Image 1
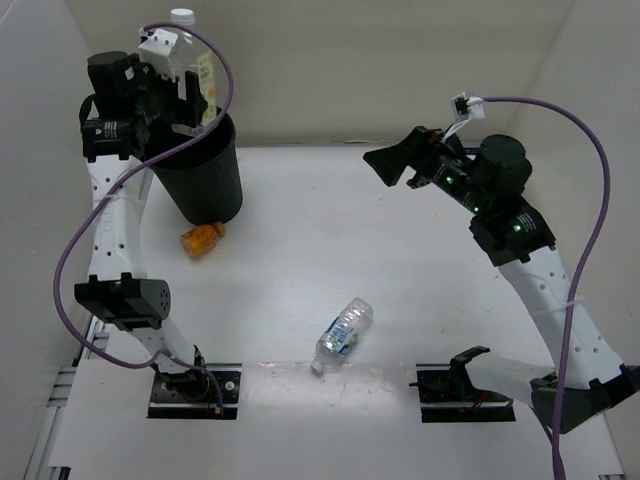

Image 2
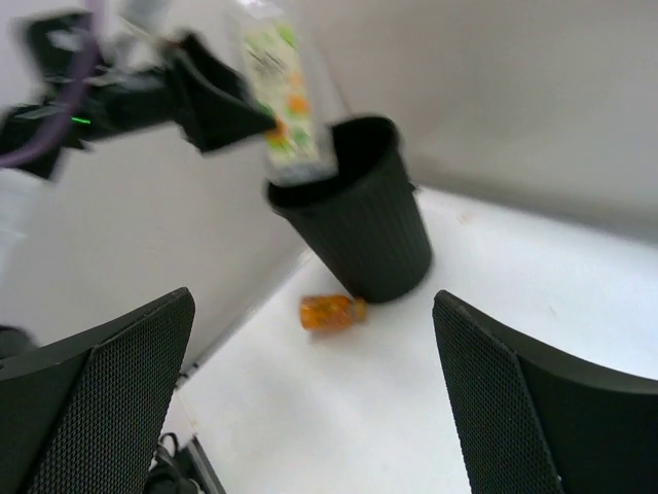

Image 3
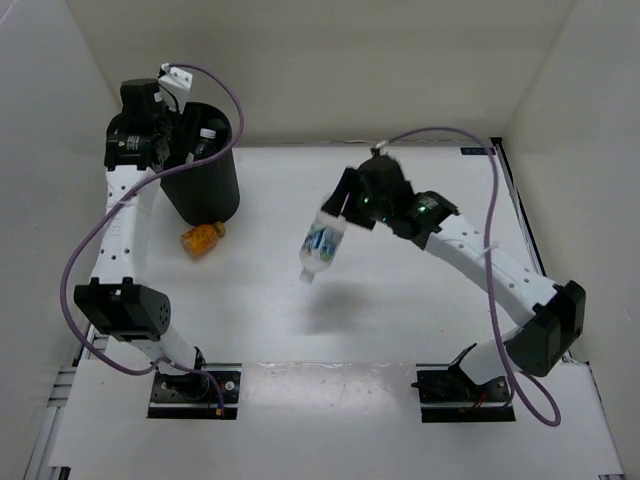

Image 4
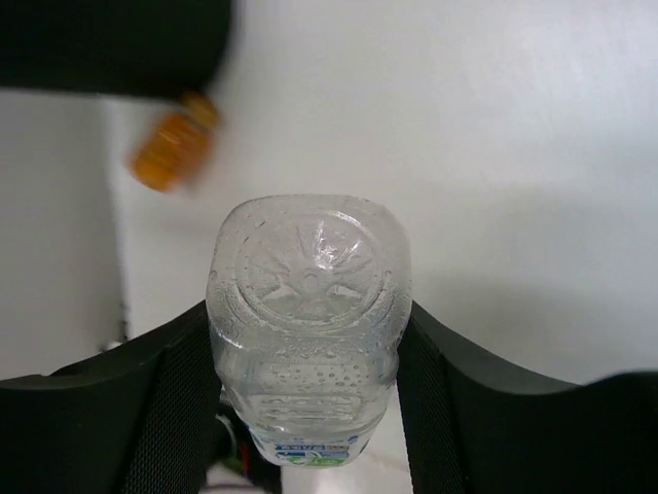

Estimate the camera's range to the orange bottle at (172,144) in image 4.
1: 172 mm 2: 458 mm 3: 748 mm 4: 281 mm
2

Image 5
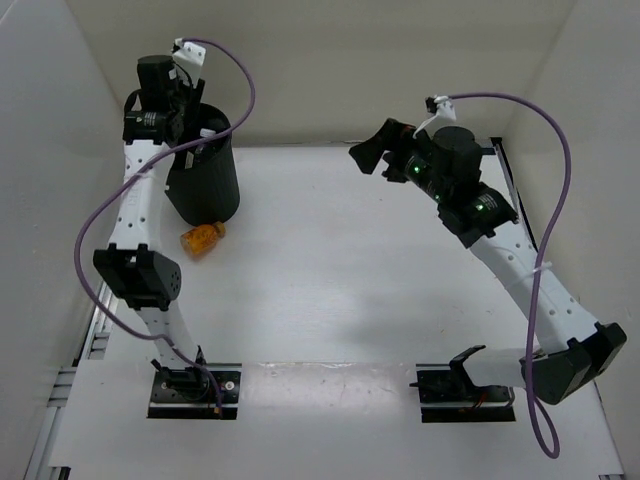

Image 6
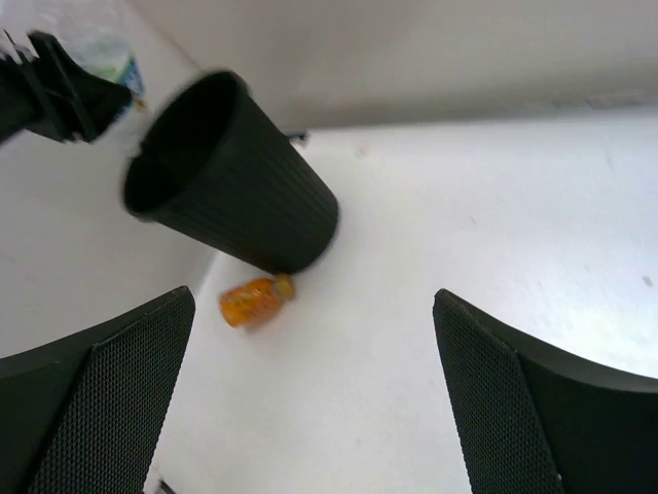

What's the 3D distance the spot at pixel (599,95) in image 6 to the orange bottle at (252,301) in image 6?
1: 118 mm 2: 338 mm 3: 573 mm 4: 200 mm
3

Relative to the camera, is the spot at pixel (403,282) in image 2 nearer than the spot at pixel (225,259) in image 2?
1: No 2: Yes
2

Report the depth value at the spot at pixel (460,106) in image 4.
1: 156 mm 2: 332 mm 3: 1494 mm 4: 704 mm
2

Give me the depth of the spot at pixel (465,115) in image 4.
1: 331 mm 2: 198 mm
1

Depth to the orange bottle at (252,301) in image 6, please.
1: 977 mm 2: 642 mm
2

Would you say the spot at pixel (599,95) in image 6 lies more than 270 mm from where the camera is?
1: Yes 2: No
1

